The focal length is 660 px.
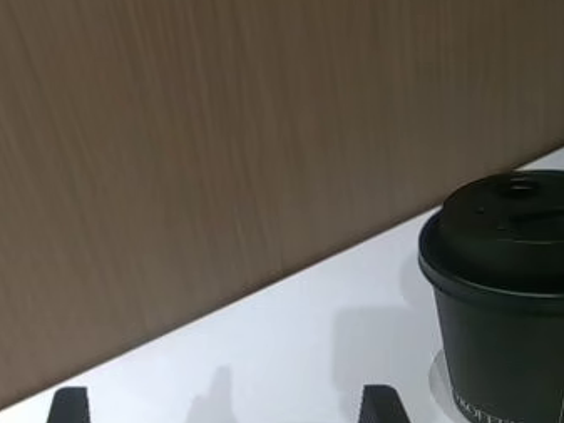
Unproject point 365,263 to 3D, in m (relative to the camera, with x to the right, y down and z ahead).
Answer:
(0.054, 0.035, 0.442)

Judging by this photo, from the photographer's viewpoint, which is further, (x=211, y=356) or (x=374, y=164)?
(x=374, y=164)

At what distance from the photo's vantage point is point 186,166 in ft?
1.222

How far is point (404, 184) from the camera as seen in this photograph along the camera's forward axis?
47.6 centimetres

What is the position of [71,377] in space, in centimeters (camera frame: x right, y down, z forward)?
(-12.0, 9.4, 36.0)

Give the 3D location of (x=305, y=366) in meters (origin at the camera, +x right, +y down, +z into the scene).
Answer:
(0.012, 0.081, 0.341)

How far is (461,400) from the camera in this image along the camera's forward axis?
0.904ft

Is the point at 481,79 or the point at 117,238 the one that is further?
the point at 481,79

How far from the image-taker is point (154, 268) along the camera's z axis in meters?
0.376

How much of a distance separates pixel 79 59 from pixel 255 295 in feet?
0.591

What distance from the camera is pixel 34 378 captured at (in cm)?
34.8

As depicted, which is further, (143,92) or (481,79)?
(481,79)

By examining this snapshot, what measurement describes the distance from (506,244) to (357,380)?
0.415 feet

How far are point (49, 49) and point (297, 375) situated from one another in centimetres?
20.3

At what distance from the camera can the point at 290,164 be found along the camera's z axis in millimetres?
415

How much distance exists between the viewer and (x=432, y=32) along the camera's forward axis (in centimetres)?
45.4

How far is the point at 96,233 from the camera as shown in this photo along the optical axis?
34.9cm

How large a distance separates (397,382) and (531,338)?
0.100 m

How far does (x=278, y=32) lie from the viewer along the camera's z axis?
1.269 ft

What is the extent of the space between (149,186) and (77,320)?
8.5 cm

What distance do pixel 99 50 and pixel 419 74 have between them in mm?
222
